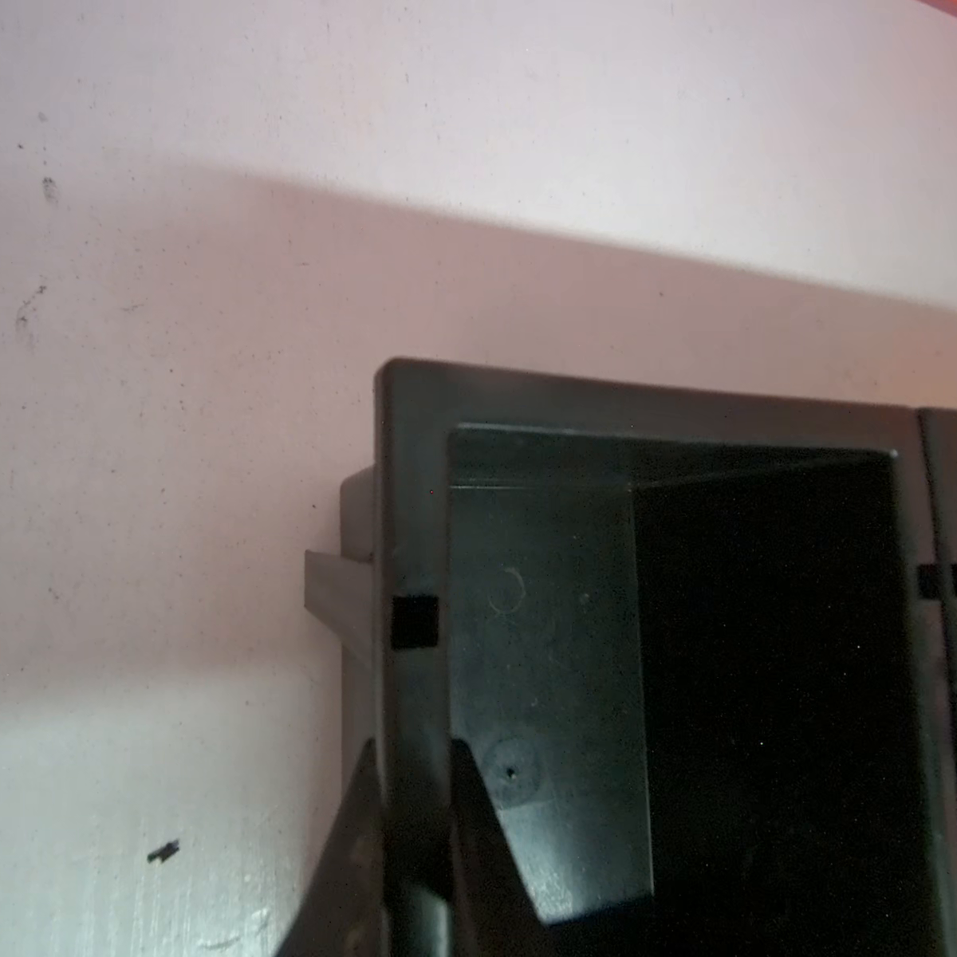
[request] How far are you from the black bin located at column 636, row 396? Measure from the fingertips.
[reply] About 7.7 cm from the black bin located at column 636, row 396.
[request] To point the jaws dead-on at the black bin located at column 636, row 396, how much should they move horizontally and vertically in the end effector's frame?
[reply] Aligning the claw with the black bin located at column 636, row 396 in gripper coordinates takes 4.4 cm to the right and 5.5 cm up.
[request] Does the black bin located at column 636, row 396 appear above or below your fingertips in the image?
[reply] In the image, the black bin located at column 636, row 396 is above the fingertips.
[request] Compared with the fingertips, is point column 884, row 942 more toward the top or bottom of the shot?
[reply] Point column 884, row 942 is nearer the bottom of the shot than the fingertips.
